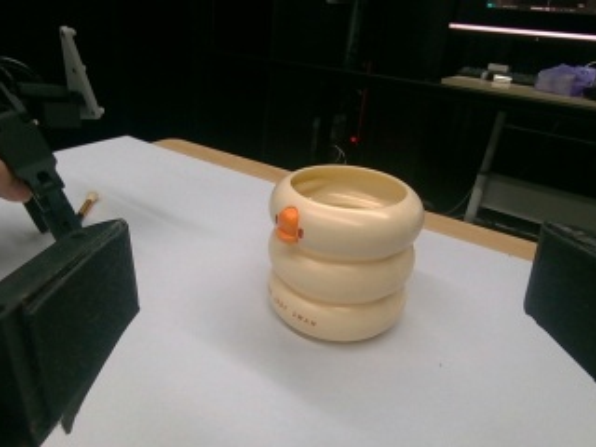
Give me the depth of the surface at (x=550, y=146). I need it in mm.
About 1492 millimetres
For this photo, is the cup at pixel (x=341, y=252) or the surface at (x=576, y=94) closer to the camera?
The cup at pixel (x=341, y=252)
What is the depth value of the surface at (x=356, y=176)? I need it in mm.
About 306 millimetres
